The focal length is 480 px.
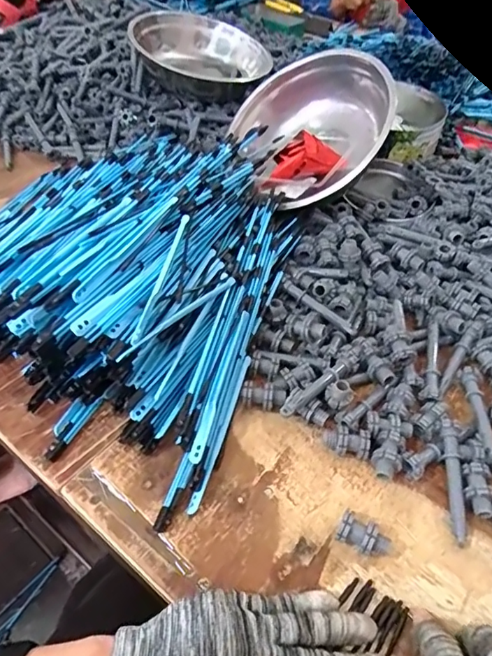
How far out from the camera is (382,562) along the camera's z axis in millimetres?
346

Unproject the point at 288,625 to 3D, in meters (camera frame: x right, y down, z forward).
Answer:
(0.026, 0.182, 0.292)

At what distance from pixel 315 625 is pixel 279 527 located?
0.07m

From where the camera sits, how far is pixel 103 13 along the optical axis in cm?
93.0

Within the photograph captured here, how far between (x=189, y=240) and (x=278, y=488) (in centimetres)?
23.3

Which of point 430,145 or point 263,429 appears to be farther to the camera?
point 430,145

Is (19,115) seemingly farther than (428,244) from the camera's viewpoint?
Yes

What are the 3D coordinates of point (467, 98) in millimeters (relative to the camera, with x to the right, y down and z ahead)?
(385, -398, 828)

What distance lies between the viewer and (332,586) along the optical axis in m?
0.33

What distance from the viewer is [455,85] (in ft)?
2.74

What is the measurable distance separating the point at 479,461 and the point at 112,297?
1.066 ft

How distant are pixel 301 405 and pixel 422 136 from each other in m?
0.48

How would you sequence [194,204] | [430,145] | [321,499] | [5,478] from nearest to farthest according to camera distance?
[321,499]
[194,204]
[430,145]
[5,478]

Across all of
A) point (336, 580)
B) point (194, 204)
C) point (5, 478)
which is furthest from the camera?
point (5, 478)

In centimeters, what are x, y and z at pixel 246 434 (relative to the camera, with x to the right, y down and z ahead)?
(0.0, 9.2, 41.1)

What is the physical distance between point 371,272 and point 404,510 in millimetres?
257

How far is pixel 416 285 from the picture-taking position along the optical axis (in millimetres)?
521

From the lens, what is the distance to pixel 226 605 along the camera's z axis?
0.29 m

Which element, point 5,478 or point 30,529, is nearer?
point 5,478

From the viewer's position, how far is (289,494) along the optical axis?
1.238 feet

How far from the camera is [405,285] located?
1.711 feet

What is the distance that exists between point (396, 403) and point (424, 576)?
134 mm

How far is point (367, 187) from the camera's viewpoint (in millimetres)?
702
